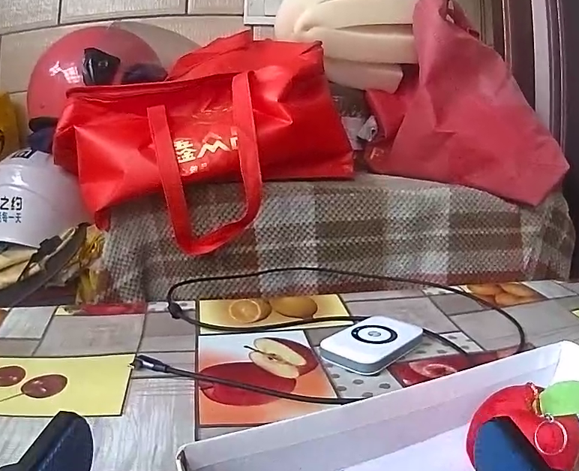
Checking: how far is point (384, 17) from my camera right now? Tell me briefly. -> Maybe 65.1 cm.
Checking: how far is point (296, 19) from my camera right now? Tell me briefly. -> Maybe 66.5 cm.
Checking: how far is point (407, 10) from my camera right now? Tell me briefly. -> Maybe 64.0 cm.
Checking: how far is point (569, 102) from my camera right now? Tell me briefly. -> Maybe 69.2 cm.
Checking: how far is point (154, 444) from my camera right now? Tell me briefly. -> Maybe 25.3 cm.
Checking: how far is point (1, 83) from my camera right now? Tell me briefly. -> Maybe 79.2 cm.
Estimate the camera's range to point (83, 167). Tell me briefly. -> Roughly 56.4 cm.
